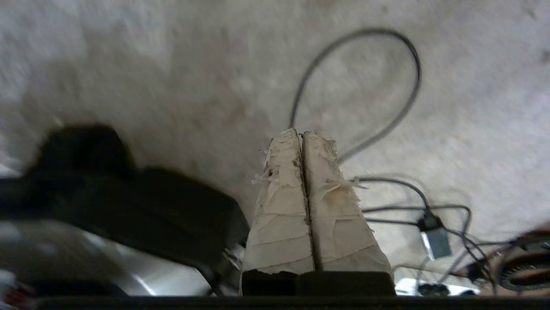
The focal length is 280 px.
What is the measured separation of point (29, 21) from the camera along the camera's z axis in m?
0.395

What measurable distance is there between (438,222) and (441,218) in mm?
35

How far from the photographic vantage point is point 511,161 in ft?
1.698

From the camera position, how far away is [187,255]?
328 mm

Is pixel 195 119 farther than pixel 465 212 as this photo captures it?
No

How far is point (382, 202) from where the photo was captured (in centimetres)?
57.2

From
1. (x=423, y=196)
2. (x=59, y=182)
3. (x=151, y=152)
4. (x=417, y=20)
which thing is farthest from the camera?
(x=423, y=196)

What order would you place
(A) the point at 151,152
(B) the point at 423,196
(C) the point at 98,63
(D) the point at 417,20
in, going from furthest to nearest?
(B) the point at 423,196 → (A) the point at 151,152 → (C) the point at 98,63 → (D) the point at 417,20

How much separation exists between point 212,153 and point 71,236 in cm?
26.9

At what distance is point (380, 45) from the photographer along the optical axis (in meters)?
0.403

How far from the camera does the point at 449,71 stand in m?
0.422

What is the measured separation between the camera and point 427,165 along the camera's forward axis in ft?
1.702

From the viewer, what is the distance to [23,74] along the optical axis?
0.437 metres

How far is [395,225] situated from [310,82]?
38.5 cm

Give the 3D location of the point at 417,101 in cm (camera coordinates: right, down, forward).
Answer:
(23.2, -9.0, 44.9)

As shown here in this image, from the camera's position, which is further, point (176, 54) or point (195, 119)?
point (195, 119)

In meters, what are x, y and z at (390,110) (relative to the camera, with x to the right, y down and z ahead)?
(0.192, -0.077, 0.458)

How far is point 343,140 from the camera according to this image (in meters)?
0.490

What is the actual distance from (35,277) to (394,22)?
1.781 ft

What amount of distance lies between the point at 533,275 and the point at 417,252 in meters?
0.294

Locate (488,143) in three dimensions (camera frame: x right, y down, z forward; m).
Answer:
(0.387, -0.024, 0.494)

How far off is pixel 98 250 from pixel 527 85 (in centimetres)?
64.2

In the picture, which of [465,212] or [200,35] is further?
[465,212]
